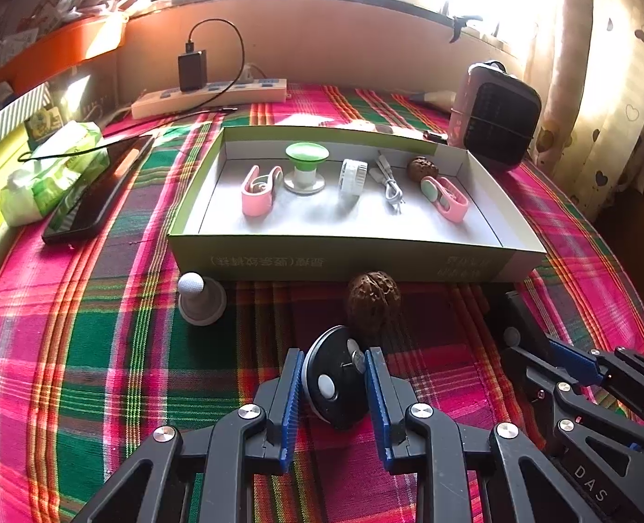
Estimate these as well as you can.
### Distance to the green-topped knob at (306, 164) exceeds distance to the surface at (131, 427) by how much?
Close to 4.2 in.

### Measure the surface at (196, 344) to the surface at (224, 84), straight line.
16.7 in or so.

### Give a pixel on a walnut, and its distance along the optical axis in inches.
(422, 169), 9.2 in

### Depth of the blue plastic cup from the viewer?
I can't answer that: there isn't a blue plastic cup in the photo.

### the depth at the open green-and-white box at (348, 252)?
The camera is 5.7 in from the open green-and-white box at (348, 252).

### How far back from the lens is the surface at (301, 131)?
Around 9.2 in.

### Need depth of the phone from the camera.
Maybe 8.1 in.

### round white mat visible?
No

